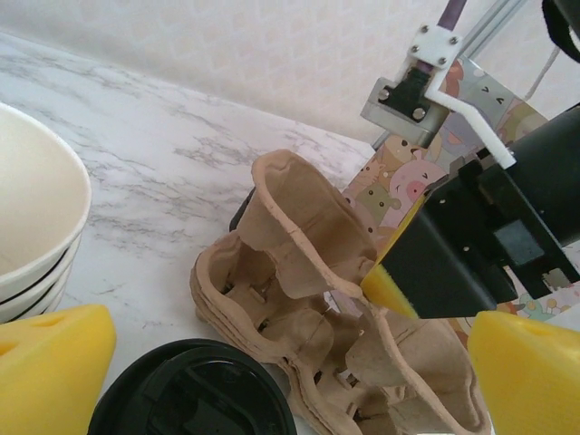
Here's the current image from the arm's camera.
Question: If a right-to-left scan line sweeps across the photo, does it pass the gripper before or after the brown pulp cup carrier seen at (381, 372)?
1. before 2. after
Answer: 2. after

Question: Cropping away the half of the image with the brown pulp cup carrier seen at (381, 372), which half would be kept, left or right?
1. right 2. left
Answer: 2. left

